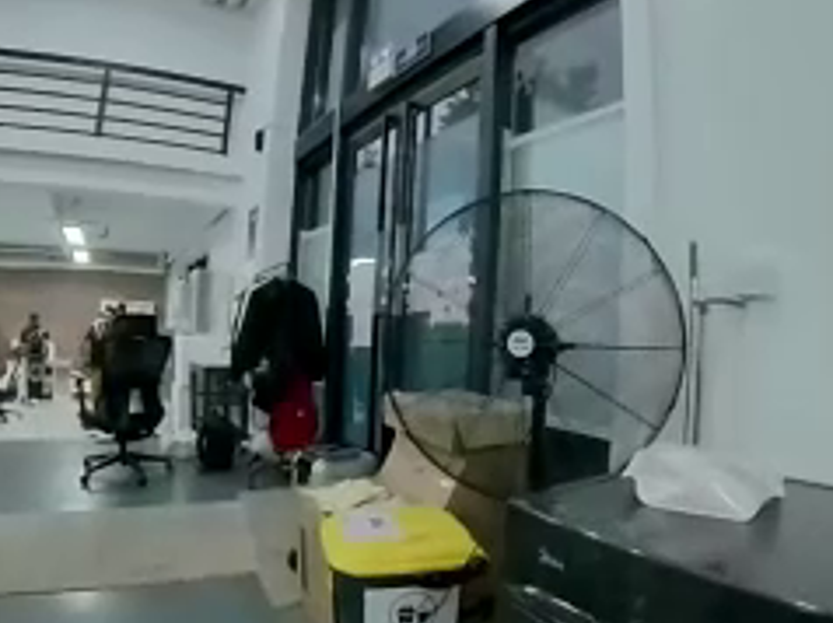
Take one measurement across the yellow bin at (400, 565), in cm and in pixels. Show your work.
Actual size ≈ 36.7 cm
Edge pixels: (330, 575), (479, 557)
Size in the image = √((479 − 330)² + (575 − 557)²) = 150 px
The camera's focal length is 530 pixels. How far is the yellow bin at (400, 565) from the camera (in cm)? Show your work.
Depth = focal length × actual size ÷ size in the image = 530 × 36.7 ÷ 150 = 129.7 cm
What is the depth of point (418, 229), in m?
2.970
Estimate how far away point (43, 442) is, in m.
4.277
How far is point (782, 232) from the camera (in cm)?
106.3
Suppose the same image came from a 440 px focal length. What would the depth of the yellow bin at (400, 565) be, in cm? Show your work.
Depth = focal length × actual size ÷ size in the image = 440 × 36.7 ÷ 150 = 107.7 cm
